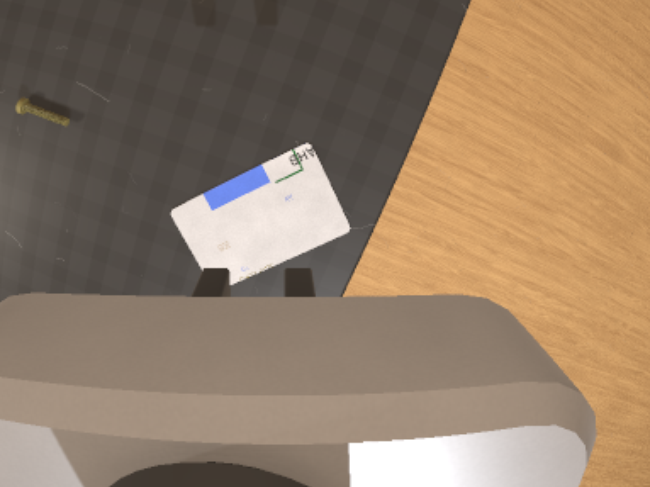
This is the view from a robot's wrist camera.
### How far apart are the bolt near (x=41, y=112) and the card near (x=263, y=216) in real space, point to point, in centimeters?
approximately 14.0 cm

### Could you estimate how far the bolt near (x=41, y=112) is from the camera, in centimeters?
approximately 21.0 cm

### Taking the surface at (x=187, y=36) as the closer one, how much farther is the card near (x=263, y=216), in centimeters?
approximately 3.3 cm

### Straight-line distance, the surface at (x=411, y=218) to the surface at (x=187, y=36), in centimeters?
approximately 74.9 cm

